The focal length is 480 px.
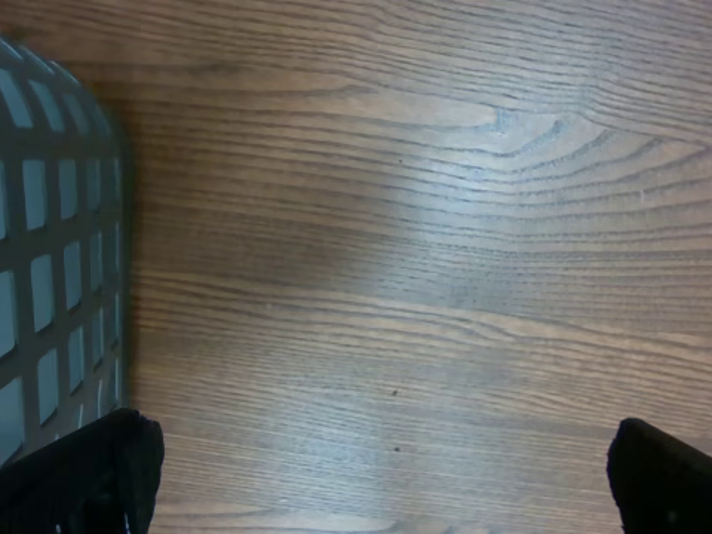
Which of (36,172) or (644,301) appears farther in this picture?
(644,301)

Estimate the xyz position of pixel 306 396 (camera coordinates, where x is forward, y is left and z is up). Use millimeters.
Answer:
(315, 32, -84)

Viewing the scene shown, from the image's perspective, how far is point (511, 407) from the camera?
31.6cm

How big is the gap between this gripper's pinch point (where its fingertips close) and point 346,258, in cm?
20.2

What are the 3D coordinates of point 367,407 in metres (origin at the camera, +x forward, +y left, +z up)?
(0.317, -0.008, -0.092)

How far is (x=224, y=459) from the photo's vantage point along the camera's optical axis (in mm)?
328

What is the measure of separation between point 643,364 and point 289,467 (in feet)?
0.809

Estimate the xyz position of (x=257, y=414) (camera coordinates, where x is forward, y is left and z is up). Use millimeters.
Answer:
(319, 64, -97)

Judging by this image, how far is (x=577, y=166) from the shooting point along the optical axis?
27.8 centimetres

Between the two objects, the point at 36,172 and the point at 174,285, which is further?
the point at 174,285

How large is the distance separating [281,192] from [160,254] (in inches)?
3.22

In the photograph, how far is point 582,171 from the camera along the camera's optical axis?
279 mm

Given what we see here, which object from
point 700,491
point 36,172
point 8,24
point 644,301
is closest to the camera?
point 700,491

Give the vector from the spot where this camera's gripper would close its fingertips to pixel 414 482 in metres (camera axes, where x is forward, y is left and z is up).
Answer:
(0.236, -0.037, -0.116)

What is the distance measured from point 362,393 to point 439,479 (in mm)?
86

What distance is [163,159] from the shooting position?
0.280 metres

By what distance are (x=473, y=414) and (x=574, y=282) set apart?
10.9 centimetres

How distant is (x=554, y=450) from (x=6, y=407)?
1.016ft

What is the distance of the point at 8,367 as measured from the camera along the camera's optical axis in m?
0.160

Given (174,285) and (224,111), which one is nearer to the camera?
(224,111)

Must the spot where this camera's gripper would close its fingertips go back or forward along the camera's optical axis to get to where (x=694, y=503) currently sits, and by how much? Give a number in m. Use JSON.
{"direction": "back", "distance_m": 0.027}

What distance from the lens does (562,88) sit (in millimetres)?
267

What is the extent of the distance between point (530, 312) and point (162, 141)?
242 millimetres

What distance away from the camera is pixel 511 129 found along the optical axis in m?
0.273

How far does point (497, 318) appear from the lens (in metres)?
0.301

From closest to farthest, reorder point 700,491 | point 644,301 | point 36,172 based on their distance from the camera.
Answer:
point 700,491 → point 36,172 → point 644,301

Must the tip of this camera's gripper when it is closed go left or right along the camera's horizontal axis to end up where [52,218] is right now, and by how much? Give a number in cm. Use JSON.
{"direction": "left", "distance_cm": 11.7}
